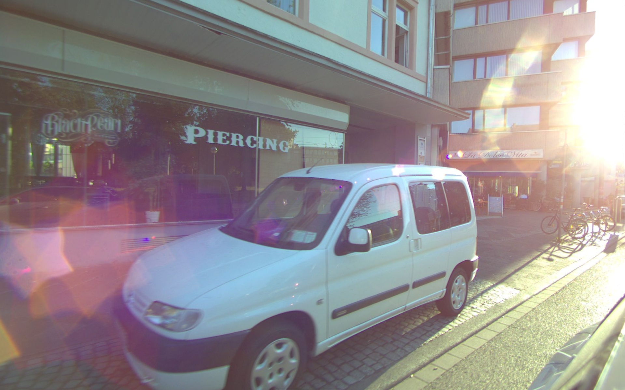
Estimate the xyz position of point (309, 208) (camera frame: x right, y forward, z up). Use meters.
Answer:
(0.01, 2.76, -0.14)

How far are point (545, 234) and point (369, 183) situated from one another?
37.0ft

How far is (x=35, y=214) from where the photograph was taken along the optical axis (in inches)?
268

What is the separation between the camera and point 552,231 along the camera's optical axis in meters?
11.8

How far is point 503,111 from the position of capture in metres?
26.9

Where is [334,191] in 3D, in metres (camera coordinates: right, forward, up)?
(0.23, 2.85, 0.00)

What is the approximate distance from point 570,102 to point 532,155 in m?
12.0

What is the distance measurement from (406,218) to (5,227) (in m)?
5.52

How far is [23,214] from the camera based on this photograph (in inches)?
268

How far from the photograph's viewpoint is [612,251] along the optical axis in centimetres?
858

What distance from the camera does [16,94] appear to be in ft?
28.8

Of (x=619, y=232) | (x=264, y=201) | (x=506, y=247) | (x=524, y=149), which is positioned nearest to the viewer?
(x=264, y=201)

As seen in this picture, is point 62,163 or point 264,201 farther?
point 62,163

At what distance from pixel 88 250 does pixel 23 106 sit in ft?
27.5

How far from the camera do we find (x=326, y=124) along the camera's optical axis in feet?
27.0

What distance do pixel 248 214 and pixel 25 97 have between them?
9.84 meters

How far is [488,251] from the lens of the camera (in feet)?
25.4

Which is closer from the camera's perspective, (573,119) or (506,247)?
(506,247)

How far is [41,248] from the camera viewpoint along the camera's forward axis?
15.4 ft

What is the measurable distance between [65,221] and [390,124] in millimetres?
10037

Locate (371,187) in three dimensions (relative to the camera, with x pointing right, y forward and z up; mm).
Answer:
(576, 2941, 35)

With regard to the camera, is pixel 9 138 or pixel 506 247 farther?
pixel 506 247

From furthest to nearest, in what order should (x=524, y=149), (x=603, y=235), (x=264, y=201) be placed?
(x=524, y=149) → (x=603, y=235) → (x=264, y=201)
